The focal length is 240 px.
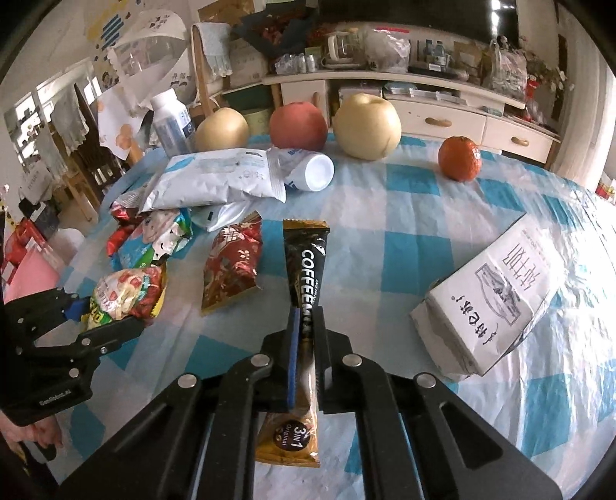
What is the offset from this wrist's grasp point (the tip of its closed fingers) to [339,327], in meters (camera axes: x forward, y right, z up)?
(0.008, 0.017, -0.007)

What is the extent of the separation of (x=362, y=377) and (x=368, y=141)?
0.232m

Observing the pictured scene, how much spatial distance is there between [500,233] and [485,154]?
174 mm

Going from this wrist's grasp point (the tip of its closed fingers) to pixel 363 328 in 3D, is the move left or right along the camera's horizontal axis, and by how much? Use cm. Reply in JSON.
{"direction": "right", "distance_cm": 3.1}

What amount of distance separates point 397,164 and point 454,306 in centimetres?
19.8

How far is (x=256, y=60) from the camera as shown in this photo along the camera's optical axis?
1.011 metres

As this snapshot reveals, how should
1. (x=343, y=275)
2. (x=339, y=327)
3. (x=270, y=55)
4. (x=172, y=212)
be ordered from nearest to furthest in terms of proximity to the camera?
1. (x=339, y=327)
2. (x=343, y=275)
3. (x=172, y=212)
4. (x=270, y=55)

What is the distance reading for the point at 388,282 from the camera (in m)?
0.153

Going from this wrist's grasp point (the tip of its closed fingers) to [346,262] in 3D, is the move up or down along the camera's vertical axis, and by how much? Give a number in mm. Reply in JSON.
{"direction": "up", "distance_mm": 31}

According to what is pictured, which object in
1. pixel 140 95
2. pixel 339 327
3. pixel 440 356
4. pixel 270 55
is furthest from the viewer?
pixel 270 55

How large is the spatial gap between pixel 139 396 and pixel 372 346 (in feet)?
0.538

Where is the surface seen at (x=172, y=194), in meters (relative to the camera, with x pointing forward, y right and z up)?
(0.176, -0.119, 0.052)

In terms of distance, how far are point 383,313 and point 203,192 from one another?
0.168 m

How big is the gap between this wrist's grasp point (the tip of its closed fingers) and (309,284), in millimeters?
20

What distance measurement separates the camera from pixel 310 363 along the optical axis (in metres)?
0.102

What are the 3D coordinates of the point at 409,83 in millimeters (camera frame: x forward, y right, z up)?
(901, 512, 878)

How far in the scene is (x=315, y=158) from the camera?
0.675 feet

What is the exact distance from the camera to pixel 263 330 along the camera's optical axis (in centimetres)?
14.2

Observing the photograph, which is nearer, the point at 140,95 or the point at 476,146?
the point at 476,146

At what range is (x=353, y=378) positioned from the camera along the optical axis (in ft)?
0.239

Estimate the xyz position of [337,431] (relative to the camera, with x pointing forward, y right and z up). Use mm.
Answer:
(97, 14, -92)

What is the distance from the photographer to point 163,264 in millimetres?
180

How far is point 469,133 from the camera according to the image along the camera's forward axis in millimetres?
926

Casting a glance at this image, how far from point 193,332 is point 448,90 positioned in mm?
1422

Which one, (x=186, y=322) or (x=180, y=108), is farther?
(x=180, y=108)

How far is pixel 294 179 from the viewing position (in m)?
0.212

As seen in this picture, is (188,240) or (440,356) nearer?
(440,356)
